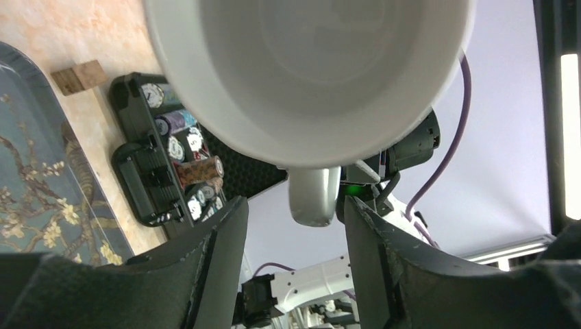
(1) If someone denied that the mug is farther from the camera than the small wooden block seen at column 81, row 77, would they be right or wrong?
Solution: right
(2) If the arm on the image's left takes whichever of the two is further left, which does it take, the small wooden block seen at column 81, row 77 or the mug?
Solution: the small wooden block
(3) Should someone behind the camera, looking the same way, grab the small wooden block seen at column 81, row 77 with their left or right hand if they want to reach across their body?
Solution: right
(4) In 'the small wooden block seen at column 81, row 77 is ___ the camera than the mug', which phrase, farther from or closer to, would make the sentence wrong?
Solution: closer to
